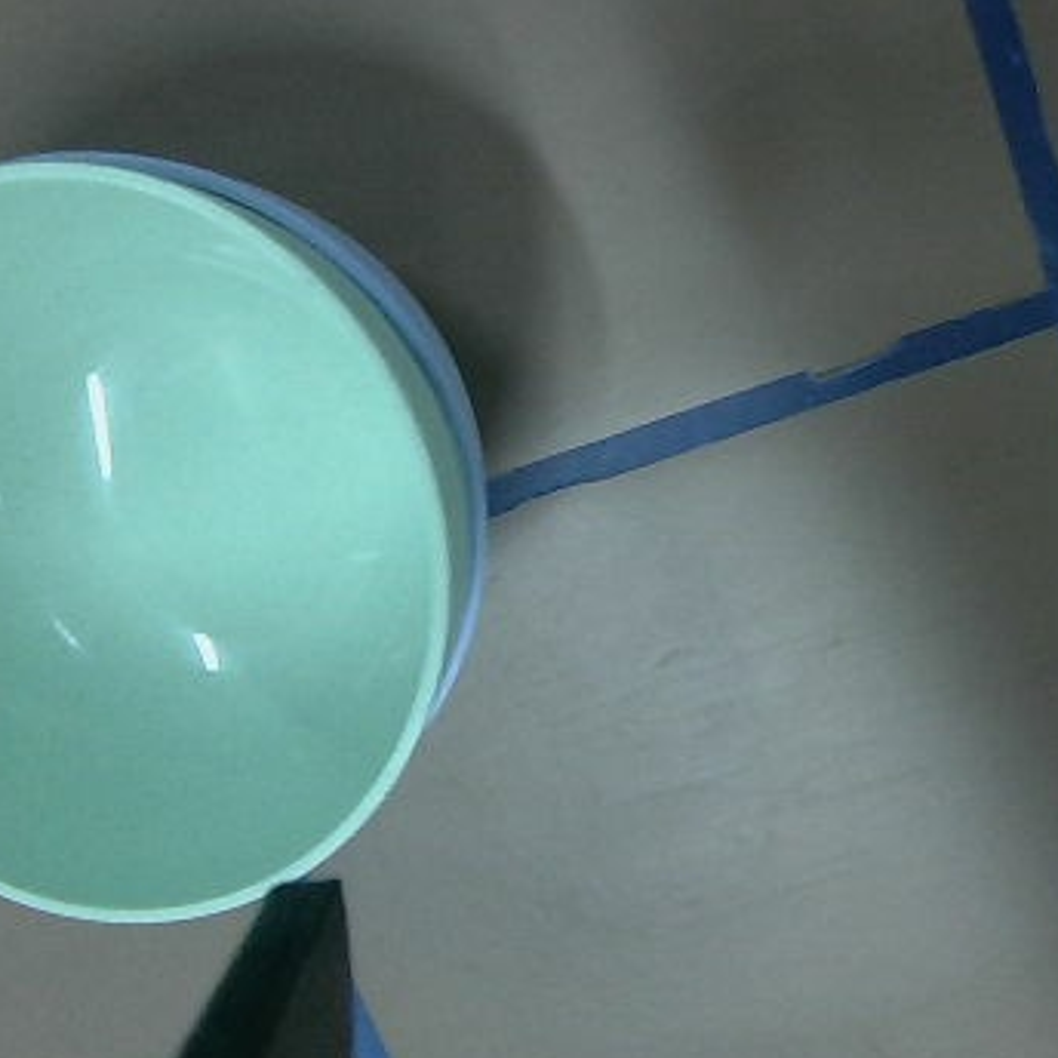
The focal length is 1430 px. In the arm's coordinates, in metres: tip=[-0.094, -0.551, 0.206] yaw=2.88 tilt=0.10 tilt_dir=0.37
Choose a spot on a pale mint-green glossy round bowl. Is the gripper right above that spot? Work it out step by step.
Pale mint-green glossy round bowl: at (106, 487)
Spot straight below the gripper: (781, 472)
Offset right in the image ≈ -0.178 m
Offset up in the image ≈ -0.002 m
Image right, in the arm's axes = (cos(yaw), sin(yaw)) = (cos(2.88), sin(2.88)) = (-0.966, 0.259)
Image up, in the arm's axes = (-sin(yaw), cos(yaw)) = (-0.259, -0.966)
Move = offset right × image right + offset up × image up = -0.178 × (-0.966, 0.259) + (-0.002) × (-0.259, -0.966) = (0.172, -0.044) m
Target = tip + move = (-0.094, -0.551) + (0.172, -0.044) = (0.078, -0.595) m
Distance to move = √(0.172² + (-0.044)²) = 0.178 m
Lined up (within 0.02 m)? 0.178 ≥ 0.02, so no
